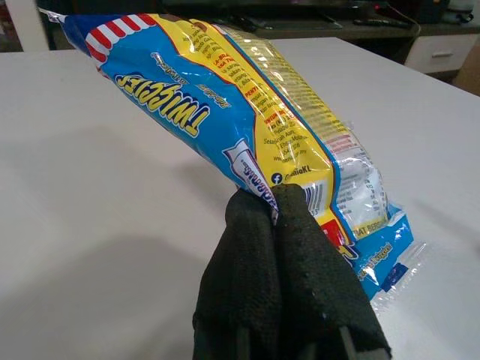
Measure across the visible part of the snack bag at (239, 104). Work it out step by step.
True span ~ 14.2 cm
Edges: (131, 15), (409, 244)
Span in the image = sqrt((409 - 131)**2 + (244 - 15)**2) = 360 px
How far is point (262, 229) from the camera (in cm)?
7.1
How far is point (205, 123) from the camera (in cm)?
9.2
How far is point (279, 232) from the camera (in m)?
0.07
